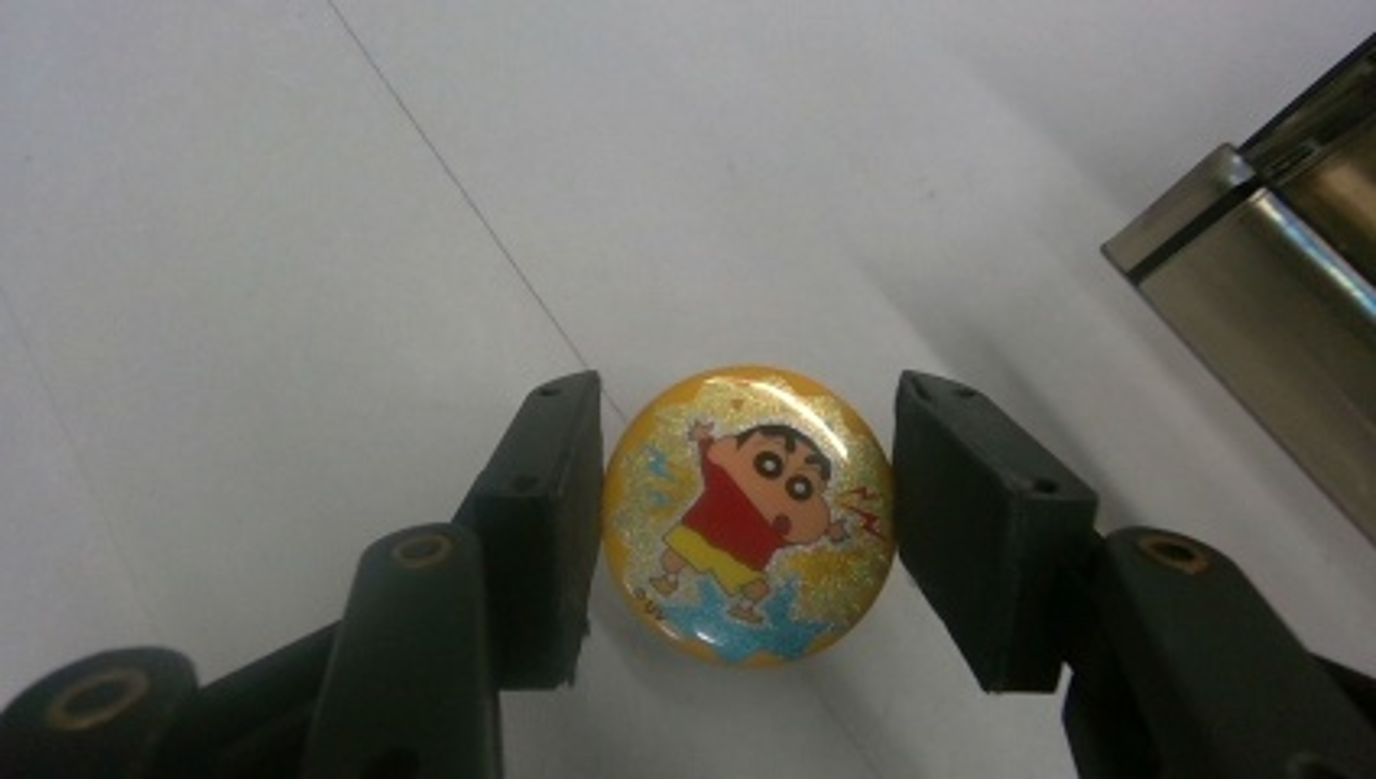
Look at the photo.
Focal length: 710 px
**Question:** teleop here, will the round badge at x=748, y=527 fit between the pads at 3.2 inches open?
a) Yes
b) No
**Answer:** a) Yes

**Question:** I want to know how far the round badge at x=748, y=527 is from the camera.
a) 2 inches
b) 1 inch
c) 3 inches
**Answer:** c) 3 inches

